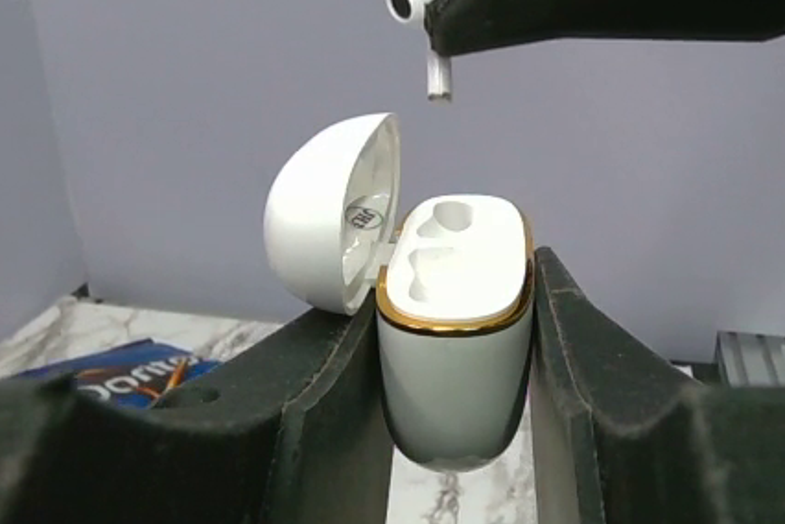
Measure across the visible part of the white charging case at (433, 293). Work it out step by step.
Physical size ≈ 5.1 cm
Edge pixels: (320, 132), (519, 414)
Size in pixels = √((519 − 320)² + (414 − 132)²) = 345 px
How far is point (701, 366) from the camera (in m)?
0.74
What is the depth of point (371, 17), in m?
0.70
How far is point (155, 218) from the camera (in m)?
0.82
